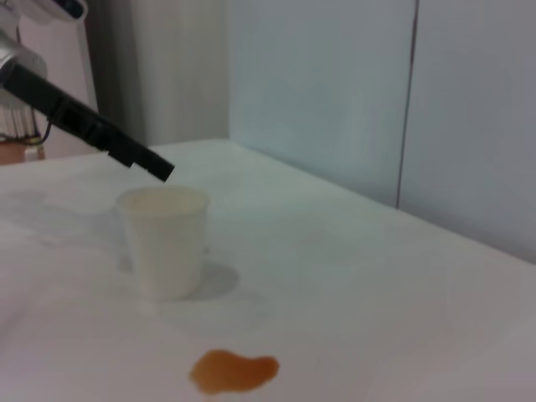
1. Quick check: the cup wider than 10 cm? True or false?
false
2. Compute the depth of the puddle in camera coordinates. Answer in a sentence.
It's about 34 cm away.
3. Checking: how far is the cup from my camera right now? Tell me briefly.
Approximately 40 cm.
